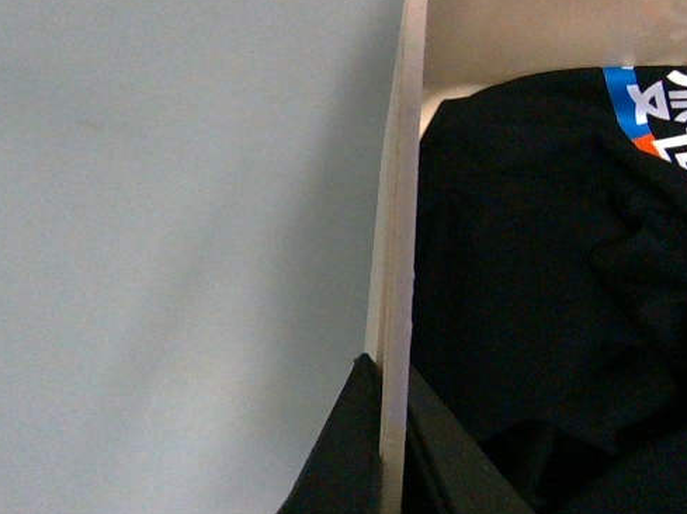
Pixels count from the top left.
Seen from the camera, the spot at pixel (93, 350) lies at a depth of 298 millimetres.
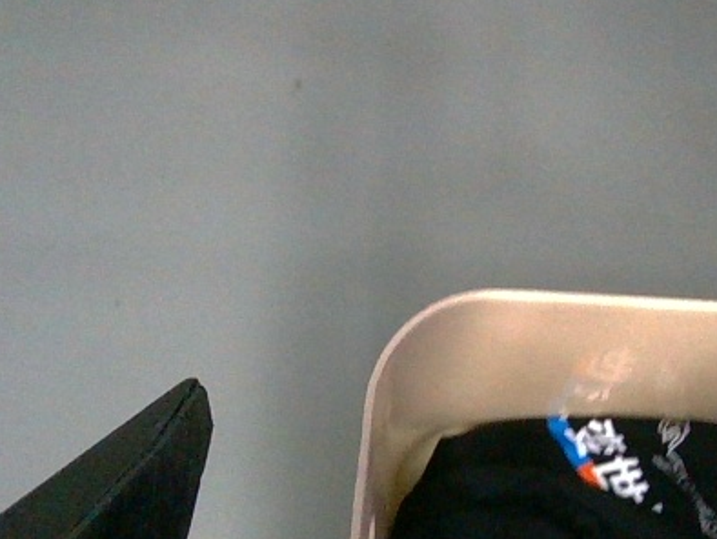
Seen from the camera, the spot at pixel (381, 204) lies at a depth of 584 millimetres.
